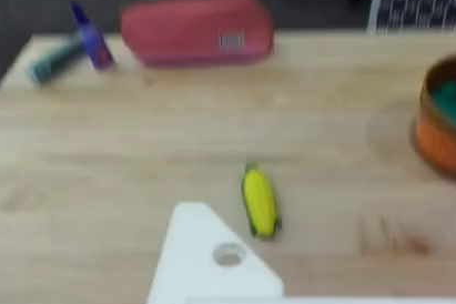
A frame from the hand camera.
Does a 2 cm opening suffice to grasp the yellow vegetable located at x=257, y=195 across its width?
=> No.
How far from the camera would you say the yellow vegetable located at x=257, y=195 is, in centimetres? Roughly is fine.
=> ~44 cm.
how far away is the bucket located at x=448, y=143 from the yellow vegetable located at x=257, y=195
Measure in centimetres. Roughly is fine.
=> ~21 cm.
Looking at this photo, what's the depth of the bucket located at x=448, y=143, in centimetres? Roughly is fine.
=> ~44 cm.
